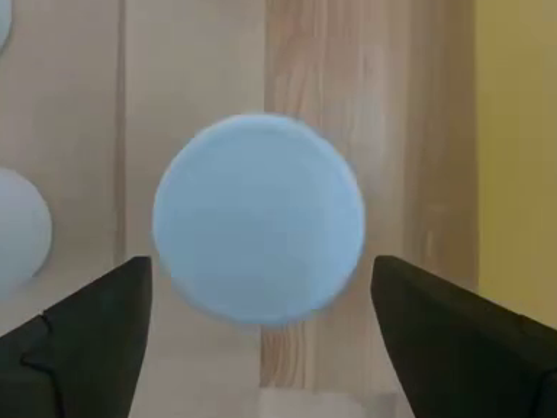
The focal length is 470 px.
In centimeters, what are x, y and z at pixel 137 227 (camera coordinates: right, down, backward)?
(-4.5, 0.6, -14.7)

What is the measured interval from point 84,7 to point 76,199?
2.39 inches

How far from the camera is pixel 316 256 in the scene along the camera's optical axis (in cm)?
7.9

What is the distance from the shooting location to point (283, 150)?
0.255 feet

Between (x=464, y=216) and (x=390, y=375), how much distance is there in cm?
5.5

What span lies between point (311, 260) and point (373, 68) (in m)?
0.088

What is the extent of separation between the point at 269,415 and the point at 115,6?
140mm

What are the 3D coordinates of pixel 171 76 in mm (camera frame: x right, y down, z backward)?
(-33, -42, -143)

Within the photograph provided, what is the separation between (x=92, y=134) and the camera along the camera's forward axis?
5.62 inches

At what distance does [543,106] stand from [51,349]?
150 mm

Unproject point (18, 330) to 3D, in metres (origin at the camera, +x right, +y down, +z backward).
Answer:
(-0.038, 0.018, -0.065)

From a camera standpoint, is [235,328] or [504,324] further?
[235,328]

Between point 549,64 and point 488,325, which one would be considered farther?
point 549,64

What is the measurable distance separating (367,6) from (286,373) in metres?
0.118

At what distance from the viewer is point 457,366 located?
8.0 centimetres

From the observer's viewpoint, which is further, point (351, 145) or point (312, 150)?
point (351, 145)

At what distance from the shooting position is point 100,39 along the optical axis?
0.140 meters

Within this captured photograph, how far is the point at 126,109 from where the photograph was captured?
0.469 ft

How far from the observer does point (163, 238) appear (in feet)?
0.255

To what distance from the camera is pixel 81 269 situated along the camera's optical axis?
147 millimetres

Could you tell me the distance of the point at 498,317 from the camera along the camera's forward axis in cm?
7.9
